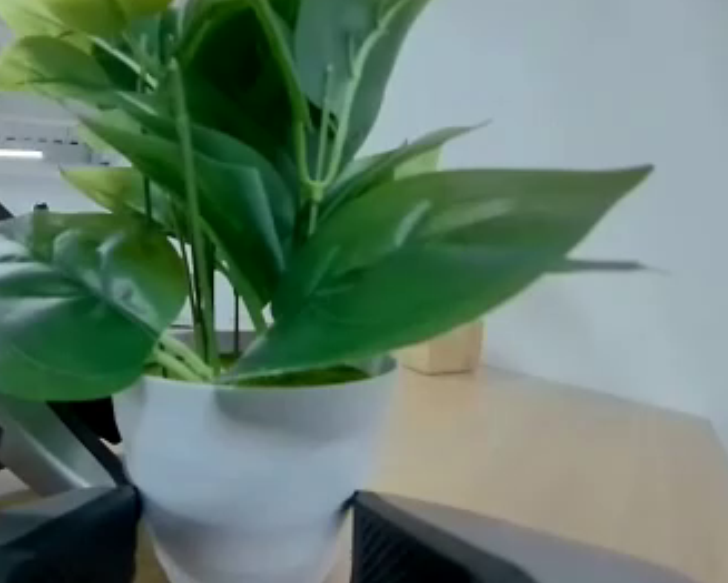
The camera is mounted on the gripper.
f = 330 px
Input: What's the camera depth reading for the pot seen at x=246, y=461? Measure in centimeters. Number only.
Output: 6.5
Input: What depth does the camera see point x=161, y=497 at? Measure in centimeters. Number only.
Output: 6.6
Input: At what distance from the camera does point x=486, y=419 appear? Measure in centimeters. Number only.
Output: 36.7
Input: What distance is point x=524, y=475 from the camera at? Measure in centimeters. Number only.
Output: 25.3
